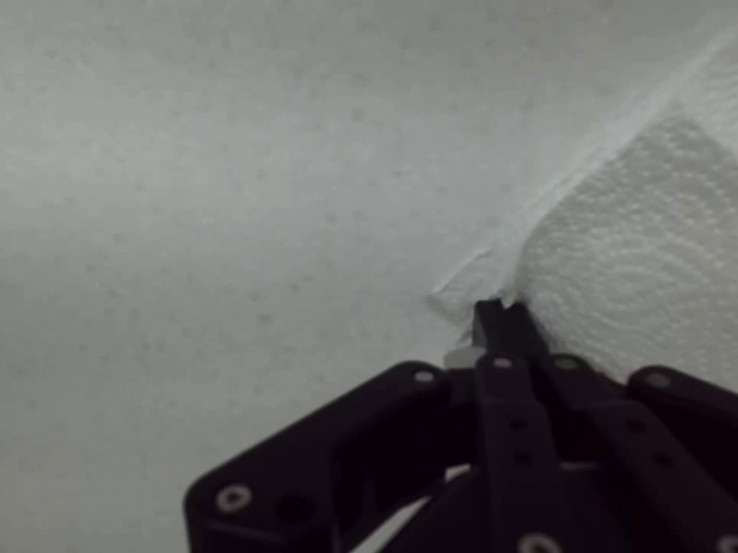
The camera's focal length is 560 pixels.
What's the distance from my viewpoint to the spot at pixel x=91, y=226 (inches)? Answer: 8.4 in
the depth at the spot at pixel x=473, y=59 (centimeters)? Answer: 15.2 cm
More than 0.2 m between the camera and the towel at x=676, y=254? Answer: no
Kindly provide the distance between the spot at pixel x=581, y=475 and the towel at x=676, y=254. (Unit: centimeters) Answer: 8.0 cm
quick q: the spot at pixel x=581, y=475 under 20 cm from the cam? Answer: yes
